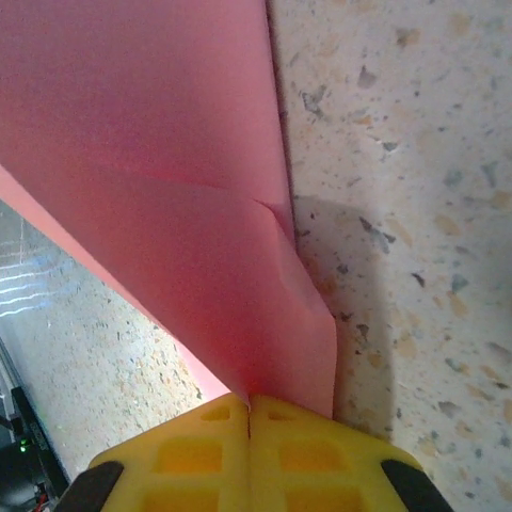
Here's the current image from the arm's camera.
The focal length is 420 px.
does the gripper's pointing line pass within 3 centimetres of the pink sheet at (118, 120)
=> no
